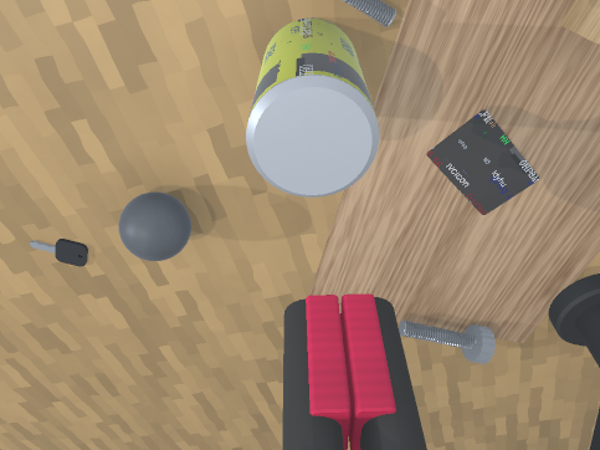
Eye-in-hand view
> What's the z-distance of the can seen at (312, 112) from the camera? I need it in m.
0.208 metres
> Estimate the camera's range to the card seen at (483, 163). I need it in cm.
35.9 centimetres
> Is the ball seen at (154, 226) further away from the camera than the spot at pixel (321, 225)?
no
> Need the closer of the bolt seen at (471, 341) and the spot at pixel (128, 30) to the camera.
the spot at pixel (128, 30)
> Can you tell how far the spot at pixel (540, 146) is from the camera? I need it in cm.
35.1 centimetres
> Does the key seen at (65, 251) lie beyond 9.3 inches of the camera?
yes
